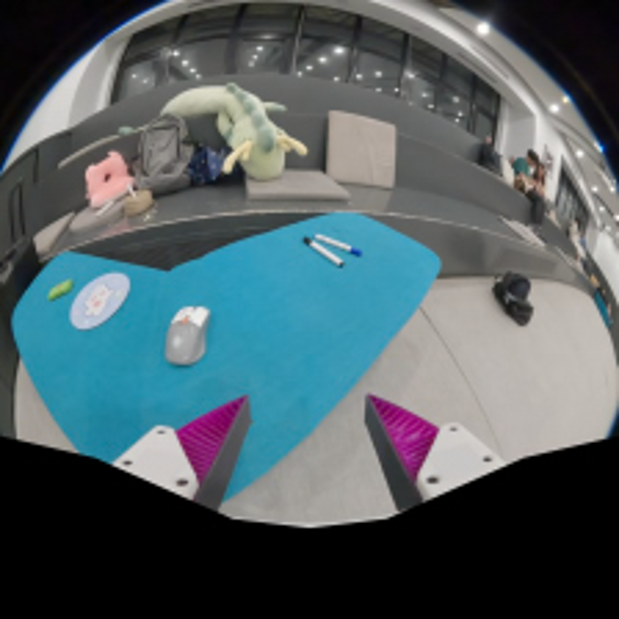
- Along the viewing direction, how far away is pixel (437, 158)?
- Roughly 55 inches.
- Order pixel (169, 161) and pixel (294, 294) by distance to the camera: which is closest?
- Pixel (294, 294).
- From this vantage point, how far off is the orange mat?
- Not visible.
- Find a grey computer mouse. Give the pixel, then the depth in inches.
- (189, 335), 14 inches
- Is pixel (319, 158) at a shallower depth than the blue mat at pixel (263, 332)? (Y/N)
- N.
